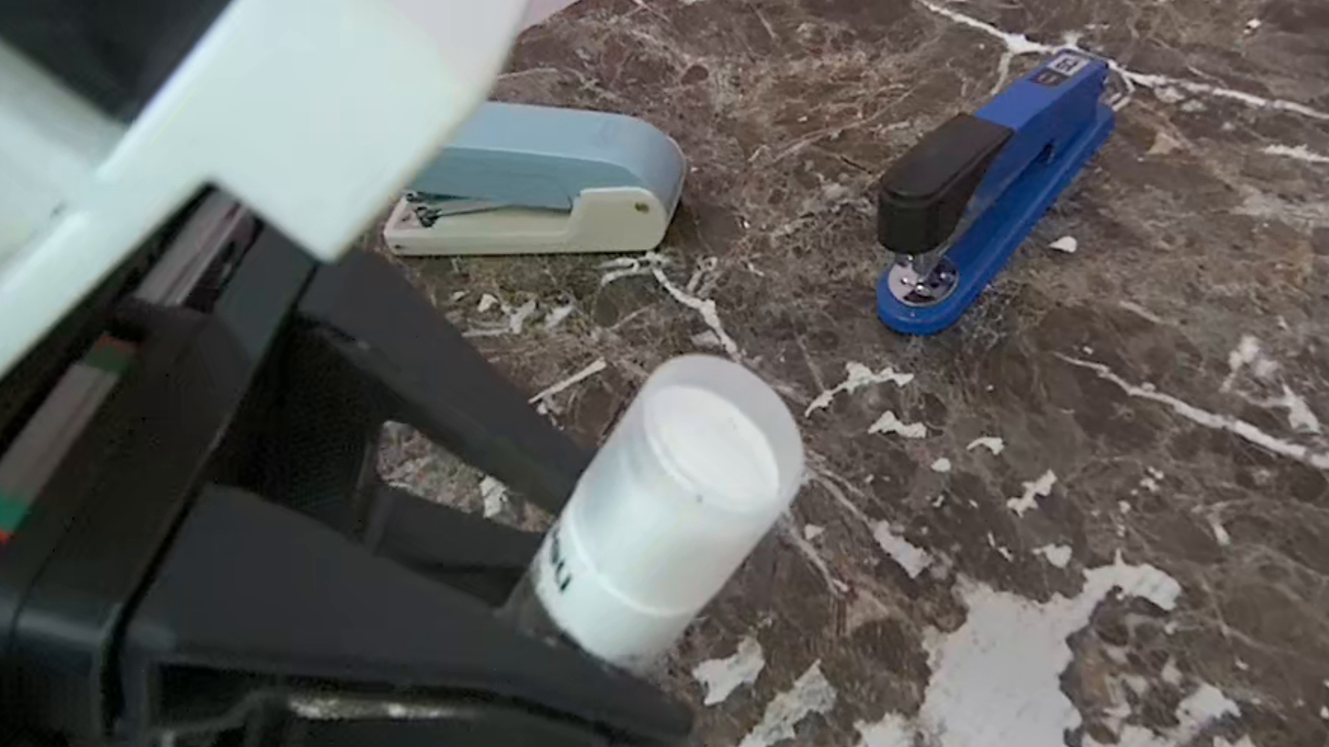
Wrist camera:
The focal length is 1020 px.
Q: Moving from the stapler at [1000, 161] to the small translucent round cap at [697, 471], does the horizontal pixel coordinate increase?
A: no
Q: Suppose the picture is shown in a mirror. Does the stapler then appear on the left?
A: yes
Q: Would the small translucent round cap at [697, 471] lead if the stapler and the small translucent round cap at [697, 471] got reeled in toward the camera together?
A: yes
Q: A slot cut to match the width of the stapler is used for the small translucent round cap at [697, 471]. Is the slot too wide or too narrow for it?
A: too wide
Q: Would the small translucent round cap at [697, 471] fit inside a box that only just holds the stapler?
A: yes
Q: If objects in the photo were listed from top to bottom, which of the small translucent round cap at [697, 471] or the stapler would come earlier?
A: the stapler
